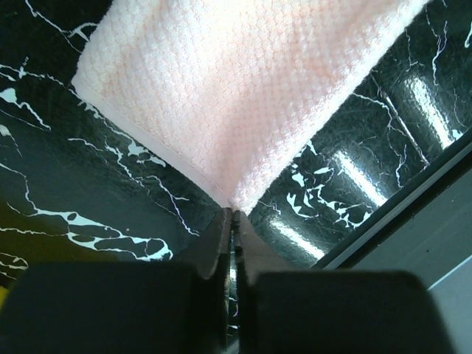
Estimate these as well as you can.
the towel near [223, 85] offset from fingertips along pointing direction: 2.3 in
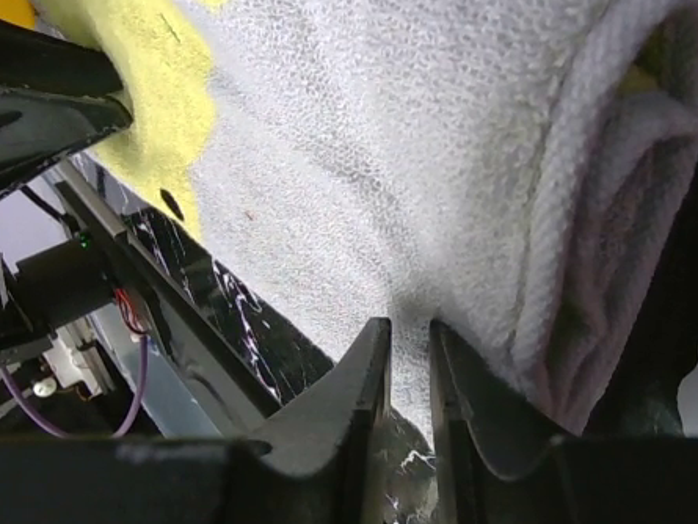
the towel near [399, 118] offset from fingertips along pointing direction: 0.2 in
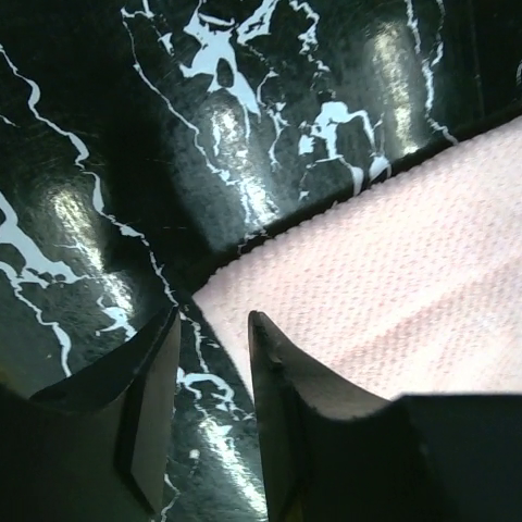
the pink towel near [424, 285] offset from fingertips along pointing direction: 1.5 in
